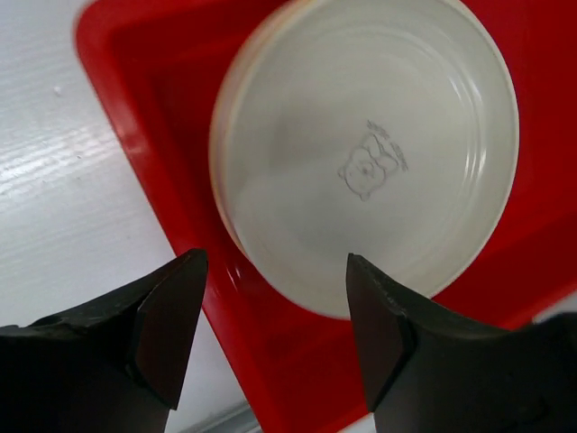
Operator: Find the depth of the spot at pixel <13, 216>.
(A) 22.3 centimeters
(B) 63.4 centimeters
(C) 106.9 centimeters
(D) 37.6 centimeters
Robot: A
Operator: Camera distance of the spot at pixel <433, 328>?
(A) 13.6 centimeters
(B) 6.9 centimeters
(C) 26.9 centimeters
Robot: B
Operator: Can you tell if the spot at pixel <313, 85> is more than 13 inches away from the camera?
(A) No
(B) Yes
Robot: A
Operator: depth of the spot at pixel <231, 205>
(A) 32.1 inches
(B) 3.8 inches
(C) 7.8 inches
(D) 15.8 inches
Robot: C
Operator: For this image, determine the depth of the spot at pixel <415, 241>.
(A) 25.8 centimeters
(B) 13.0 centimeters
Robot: A
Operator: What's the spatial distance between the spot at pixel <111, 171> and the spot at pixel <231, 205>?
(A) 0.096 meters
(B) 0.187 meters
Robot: A
